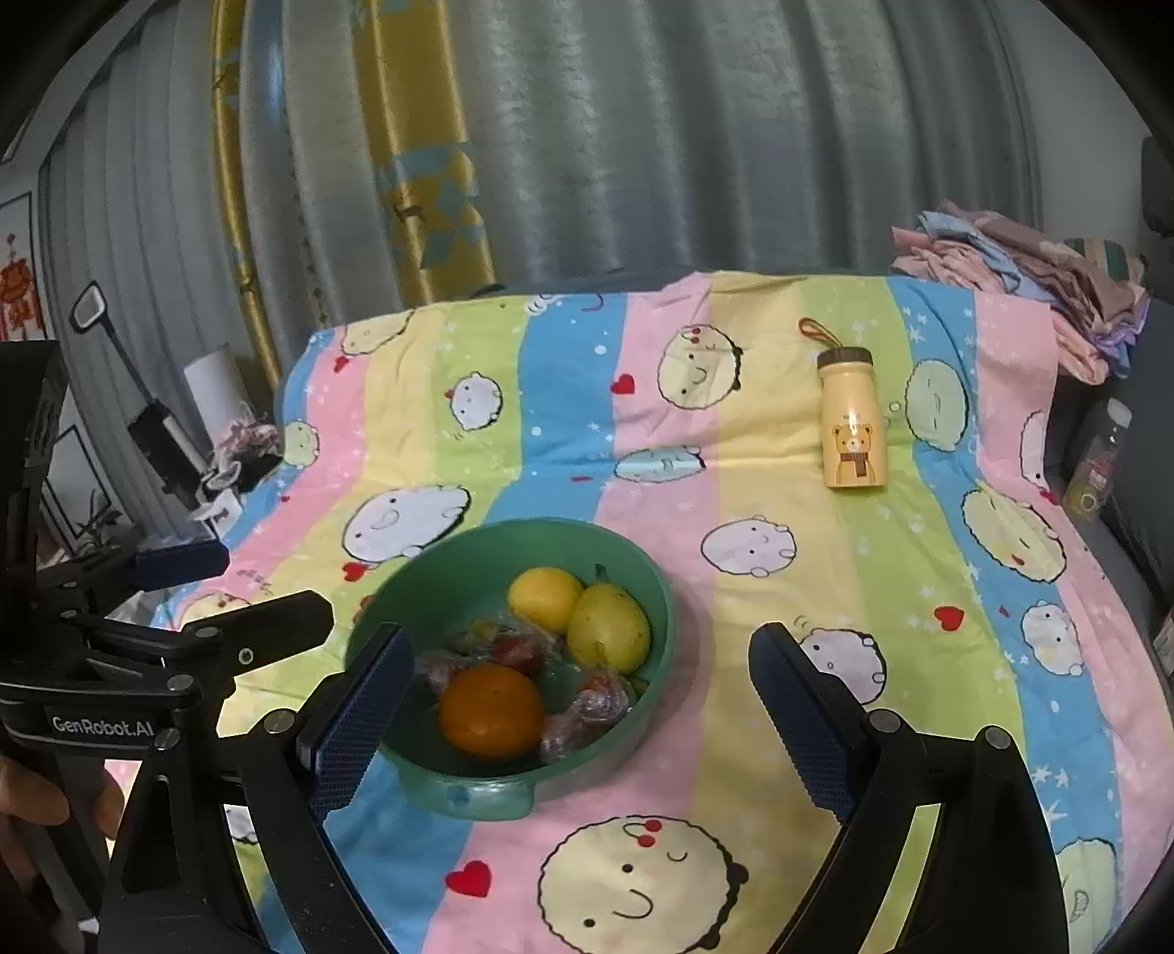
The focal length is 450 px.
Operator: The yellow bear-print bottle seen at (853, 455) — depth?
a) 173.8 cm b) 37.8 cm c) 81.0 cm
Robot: b)
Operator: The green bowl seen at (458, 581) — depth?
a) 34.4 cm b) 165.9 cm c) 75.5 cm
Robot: a)
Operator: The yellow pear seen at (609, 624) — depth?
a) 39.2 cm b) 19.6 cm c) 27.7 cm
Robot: c)
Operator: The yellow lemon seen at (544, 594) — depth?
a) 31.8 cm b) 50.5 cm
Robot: a)
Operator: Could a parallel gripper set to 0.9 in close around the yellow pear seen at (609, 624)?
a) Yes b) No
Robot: b)
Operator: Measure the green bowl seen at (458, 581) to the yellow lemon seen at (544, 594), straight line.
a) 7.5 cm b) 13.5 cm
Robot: a)
